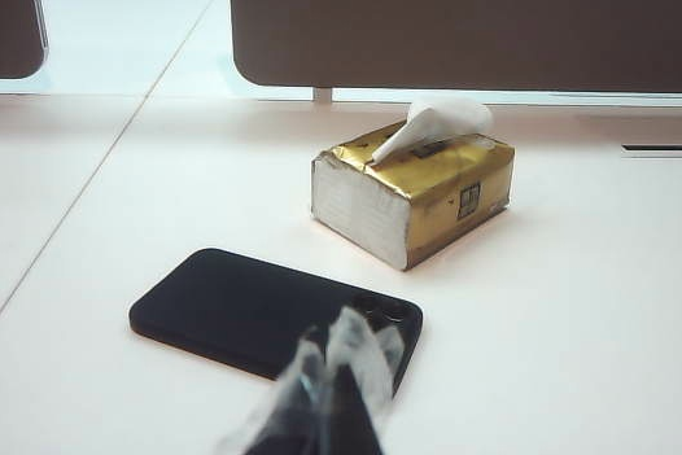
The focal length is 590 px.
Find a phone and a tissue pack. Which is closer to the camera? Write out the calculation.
Phone: at (237, 311), depth ≈ 34.9 cm
Tissue pack: at (402, 208), depth ≈ 39.2 cm
Depths: 34.9 < 39.2
Closer: phone
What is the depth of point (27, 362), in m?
0.32
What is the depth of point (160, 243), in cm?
42.4
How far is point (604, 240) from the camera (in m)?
0.46
